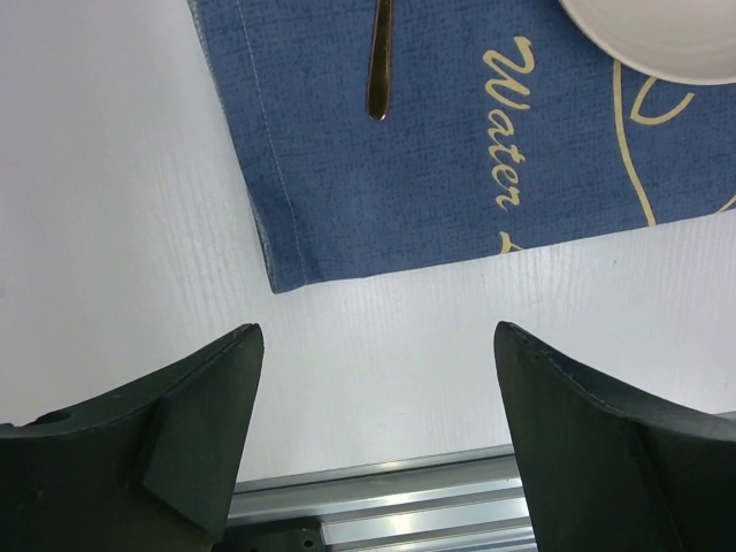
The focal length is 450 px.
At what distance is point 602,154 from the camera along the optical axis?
24.6cm

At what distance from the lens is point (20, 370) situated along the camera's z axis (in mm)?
276

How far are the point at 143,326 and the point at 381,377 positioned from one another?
15.0 centimetres

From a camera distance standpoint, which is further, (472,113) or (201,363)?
(472,113)

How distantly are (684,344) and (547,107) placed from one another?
0.609 feet

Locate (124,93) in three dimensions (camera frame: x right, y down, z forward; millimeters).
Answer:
(-126, -93, 226)

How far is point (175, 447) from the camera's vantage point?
87 mm

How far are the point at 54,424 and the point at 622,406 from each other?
0.094 metres

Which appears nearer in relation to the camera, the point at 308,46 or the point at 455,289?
the point at 308,46

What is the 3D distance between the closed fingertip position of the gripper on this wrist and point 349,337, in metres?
0.133

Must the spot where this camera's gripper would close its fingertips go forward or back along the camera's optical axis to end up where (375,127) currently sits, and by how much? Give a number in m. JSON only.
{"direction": "forward", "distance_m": 0.084}

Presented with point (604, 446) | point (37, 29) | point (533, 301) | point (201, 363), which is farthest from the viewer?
point (533, 301)

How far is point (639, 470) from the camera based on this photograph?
66 millimetres

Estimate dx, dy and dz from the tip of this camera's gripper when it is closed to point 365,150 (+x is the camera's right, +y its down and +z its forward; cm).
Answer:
(-0.6, -8.6, 8.7)

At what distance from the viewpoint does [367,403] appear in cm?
29.7

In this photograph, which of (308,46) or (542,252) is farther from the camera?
(542,252)

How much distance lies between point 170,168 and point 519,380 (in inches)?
8.19

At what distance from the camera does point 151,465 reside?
0.078 meters

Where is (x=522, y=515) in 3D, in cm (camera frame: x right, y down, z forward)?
(11.2, 18.0, 33.6)

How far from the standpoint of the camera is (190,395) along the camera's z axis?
0.094 m

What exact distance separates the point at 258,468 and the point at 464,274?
195 millimetres

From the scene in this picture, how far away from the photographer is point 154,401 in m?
0.084

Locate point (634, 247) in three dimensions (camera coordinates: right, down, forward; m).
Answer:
(0.157, -0.017, 0.269)

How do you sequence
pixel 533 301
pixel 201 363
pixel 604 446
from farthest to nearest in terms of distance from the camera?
1. pixel 533 301
2. pixel 201 363
3. pixel 604 446

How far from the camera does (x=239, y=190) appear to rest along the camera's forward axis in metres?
0.245

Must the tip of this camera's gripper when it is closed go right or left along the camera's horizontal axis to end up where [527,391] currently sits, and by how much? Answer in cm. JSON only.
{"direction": "right", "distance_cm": 3.9}

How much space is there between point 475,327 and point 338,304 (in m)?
0.087
